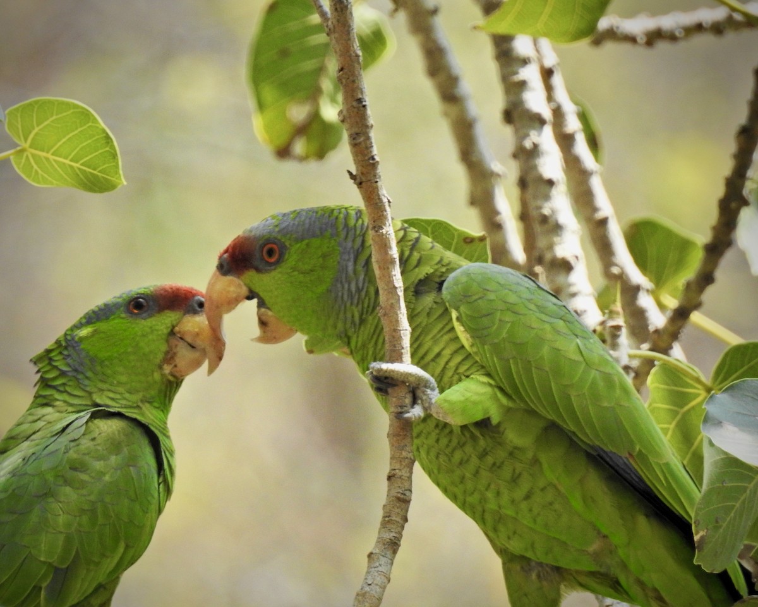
- width of the twig at 598,206? Tell me briefly.
- The twig at 598,206 is approximately 1.2 cm in width.
- In this picture, how far from the camera is the twig at 598,206? Answer in a sentence.
- Measured from the camera, the twig at 598,206 is 40.6 cm away.
- How far from the camera would you say the out-of-focus green leaf at 679,411 is? Answer in a sentence.
- Relative to the camera, the out-of-focus green leaf at 679,411 sits at a depth of 36.9 cm.
